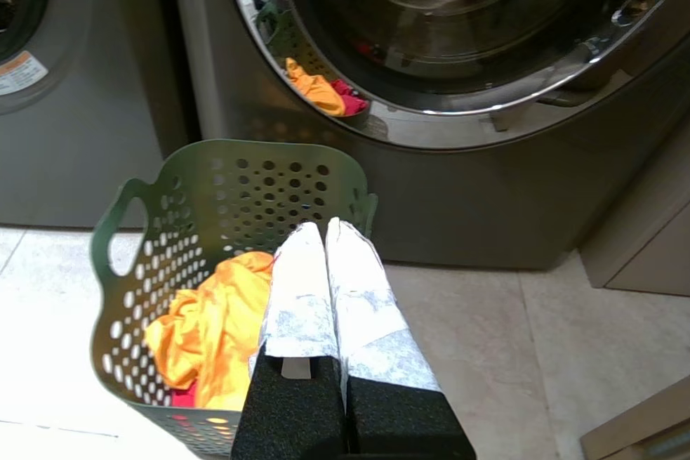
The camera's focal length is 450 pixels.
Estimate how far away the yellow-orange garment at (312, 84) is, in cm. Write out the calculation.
Actual span: about 10.2 cm
Endpoints: (286, 63), (344, 111)
Apparent span = sqrt((344 - 286)^2 + (111 - 63)^2) = 75 px
Depth = focal length * actual span / apparent span = 450 * 10.2 / 75 = 61.2 cm
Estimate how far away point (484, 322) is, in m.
0.82
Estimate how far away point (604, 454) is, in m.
0.63
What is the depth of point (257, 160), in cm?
66.5
